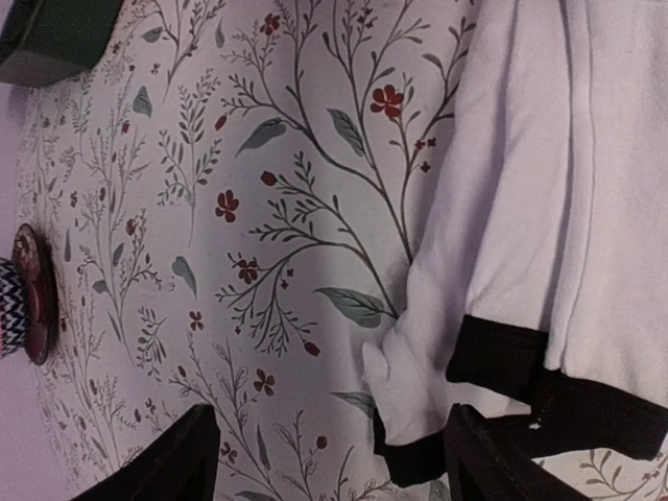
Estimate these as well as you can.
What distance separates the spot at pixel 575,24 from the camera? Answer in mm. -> roughly 87 millimeters
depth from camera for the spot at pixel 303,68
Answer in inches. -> roughly 6.3 inches
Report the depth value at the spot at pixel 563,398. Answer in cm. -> roughly 8.6 centimeters
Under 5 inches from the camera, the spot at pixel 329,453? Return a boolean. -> false
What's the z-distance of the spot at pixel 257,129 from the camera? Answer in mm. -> roughly 172 millimeters
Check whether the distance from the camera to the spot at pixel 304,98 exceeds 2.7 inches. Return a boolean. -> true
